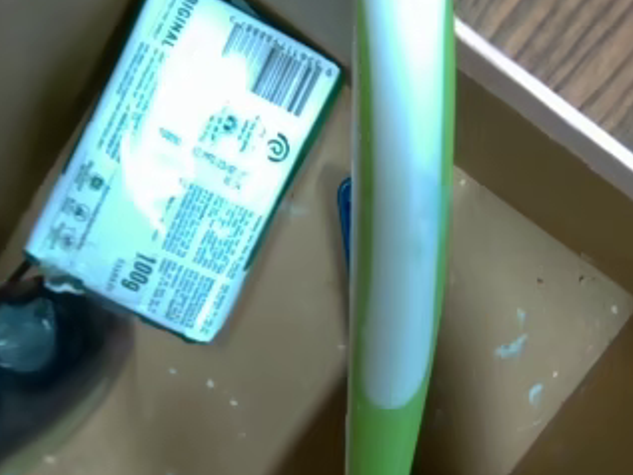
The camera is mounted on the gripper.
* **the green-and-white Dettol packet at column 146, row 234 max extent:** 8.5 cm
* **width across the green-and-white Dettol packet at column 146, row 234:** 5.2 cm
